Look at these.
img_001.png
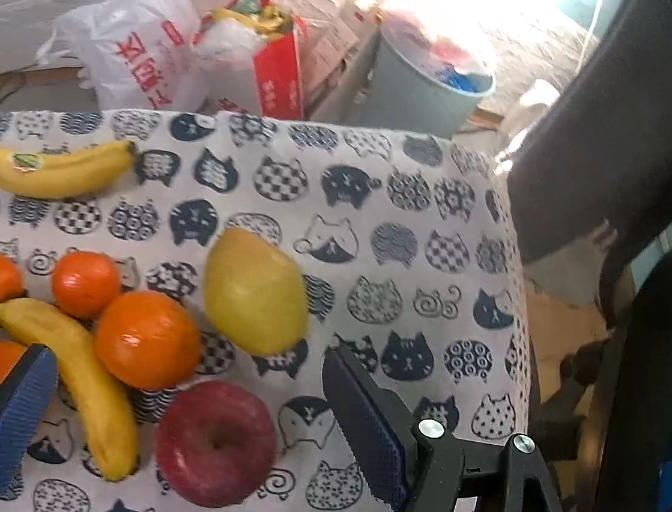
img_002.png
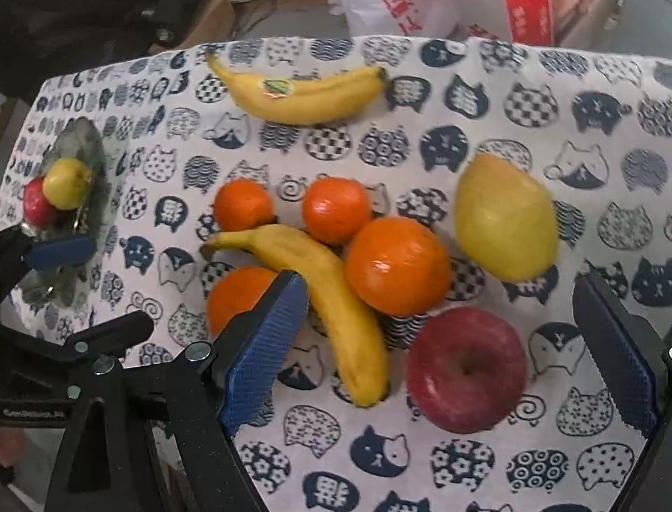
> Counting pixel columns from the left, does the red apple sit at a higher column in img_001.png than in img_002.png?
no
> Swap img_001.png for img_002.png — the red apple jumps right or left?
right
